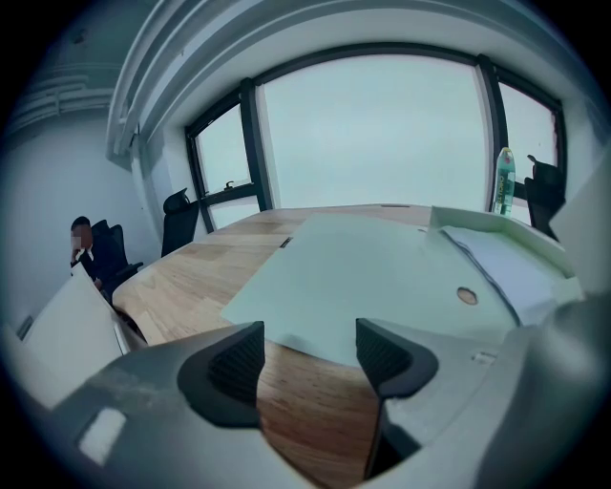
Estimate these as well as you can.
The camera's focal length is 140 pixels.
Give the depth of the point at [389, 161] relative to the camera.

71.2 centimetres

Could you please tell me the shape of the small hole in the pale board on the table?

Round or oval

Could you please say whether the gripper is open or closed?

It is open.

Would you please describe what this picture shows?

A wide-angle view past a gripper's two dark fingers shows a wooden table with a pale flat board and a shallow box holding white papers on it, in a room with large windows, office chairs and a person seated at the left.

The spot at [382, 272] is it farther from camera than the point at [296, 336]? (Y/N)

Y

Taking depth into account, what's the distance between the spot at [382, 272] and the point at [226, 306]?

19.7 centimetres

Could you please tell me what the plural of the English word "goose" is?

Geese

